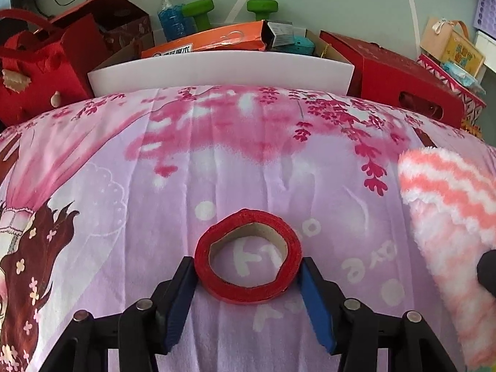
Q: Any idea how wide the red tape roll at (245, 223) is?
A: 5.7 centimeters wide.
Q: I need to know which is nearer the camera, the orange carton at (245, 36) or the pink-purple cartoon bedspread at (84, 206).
A: The pink-purple cartoon bedspread is closest.
Q: How far from the camera would you say the red tape roll at (245, 223) is?
A: It's about 12.4 centimeters away.
